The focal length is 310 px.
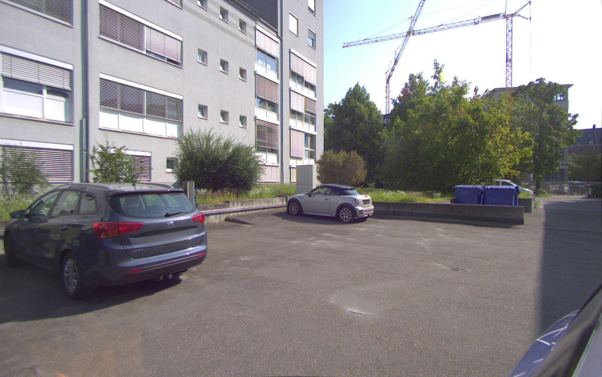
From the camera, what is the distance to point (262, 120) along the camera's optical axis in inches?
888

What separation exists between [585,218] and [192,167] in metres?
16.4

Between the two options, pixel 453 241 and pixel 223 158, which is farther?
pixel 223 158

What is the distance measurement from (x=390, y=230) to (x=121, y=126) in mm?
12398

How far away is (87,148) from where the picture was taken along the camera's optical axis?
501 inches

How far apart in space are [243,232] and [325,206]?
4.02 meters

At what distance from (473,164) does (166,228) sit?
1948 centimetres

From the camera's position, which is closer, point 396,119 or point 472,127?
point 472,127

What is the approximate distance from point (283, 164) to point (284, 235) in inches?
637

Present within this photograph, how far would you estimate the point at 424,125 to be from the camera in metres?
21.1

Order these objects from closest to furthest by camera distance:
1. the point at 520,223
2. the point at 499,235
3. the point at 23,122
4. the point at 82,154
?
1. the point at 499,235
2. the point at 520,223
3. the point at 23,122
4. the point at 82,154

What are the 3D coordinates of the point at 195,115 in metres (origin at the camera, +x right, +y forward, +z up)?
(-5.67, 17.40, 3.73)

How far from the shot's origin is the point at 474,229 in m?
9.43

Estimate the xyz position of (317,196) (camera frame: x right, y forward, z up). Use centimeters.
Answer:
(82, 1238, -43)

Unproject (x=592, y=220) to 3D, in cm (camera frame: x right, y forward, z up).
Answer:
(1163, 1223, -135)

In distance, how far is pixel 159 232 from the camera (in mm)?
4226

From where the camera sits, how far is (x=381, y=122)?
37.8 meters

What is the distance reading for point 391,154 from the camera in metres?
21.5

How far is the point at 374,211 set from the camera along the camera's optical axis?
13.5 metres

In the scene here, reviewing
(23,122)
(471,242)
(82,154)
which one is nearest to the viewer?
(471,242)

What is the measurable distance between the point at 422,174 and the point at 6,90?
20718mm

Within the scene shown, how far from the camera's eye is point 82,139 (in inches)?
500

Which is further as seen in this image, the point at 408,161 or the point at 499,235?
the point at 408,161
